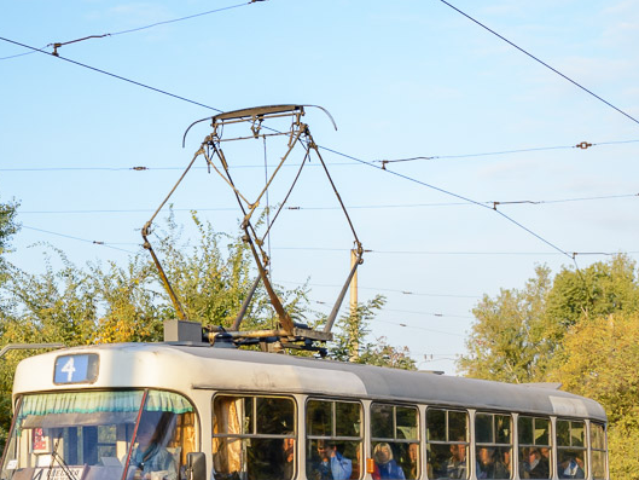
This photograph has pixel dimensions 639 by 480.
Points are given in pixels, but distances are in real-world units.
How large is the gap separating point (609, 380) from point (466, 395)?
26153mm

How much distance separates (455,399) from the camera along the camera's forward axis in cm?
1444

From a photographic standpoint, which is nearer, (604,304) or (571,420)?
(571,420)

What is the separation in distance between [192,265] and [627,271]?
5192 cm

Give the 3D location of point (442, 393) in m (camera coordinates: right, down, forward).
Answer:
(1.36, 1.71, 14.21)

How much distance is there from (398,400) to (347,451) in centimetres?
113

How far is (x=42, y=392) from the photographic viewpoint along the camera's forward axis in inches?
441

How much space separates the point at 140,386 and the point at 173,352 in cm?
40

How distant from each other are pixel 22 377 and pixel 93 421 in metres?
1.08

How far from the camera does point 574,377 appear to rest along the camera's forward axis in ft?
137

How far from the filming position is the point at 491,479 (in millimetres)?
15059

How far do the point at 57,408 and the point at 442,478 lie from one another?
484cm

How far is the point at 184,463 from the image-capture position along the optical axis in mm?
10482

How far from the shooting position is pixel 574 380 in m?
41.7

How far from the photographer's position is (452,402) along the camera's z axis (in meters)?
14.3

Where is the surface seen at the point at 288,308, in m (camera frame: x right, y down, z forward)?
(-0.61, 1.34, 24.58)

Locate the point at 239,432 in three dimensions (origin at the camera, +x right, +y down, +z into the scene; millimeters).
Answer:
(-697, 1678, 11018)

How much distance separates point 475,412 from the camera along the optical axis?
48.8 ft

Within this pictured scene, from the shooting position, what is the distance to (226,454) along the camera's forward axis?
10.9 metres
